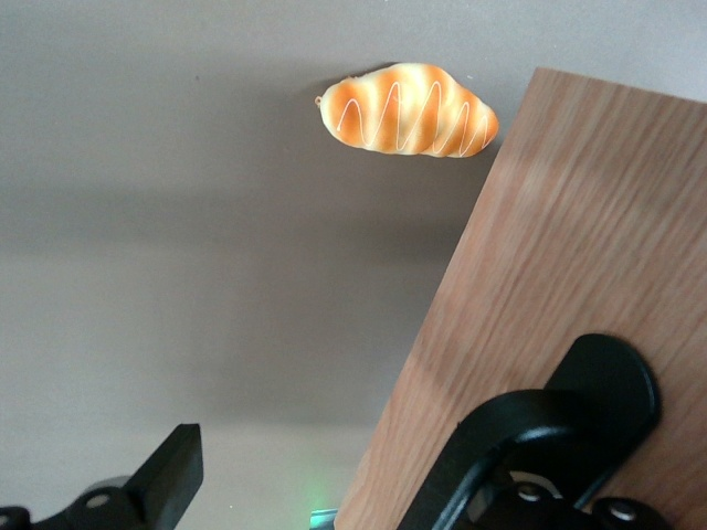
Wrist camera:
1. Along the viewing direction, how far away is the handle at x=608, y=381? No need to be exact.
114 mm
2. Left/right offset of the handle at x=608, y=381 with respect to the end effector? No need to be exact.
79 mm right
